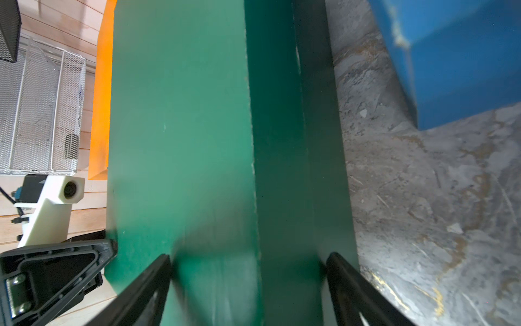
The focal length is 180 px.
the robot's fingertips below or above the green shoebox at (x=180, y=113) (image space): below
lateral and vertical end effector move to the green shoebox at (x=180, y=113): left: 36 millimeters / up: 67 millimeters
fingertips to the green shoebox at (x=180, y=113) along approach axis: 29 millimeters
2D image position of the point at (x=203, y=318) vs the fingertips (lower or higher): lower
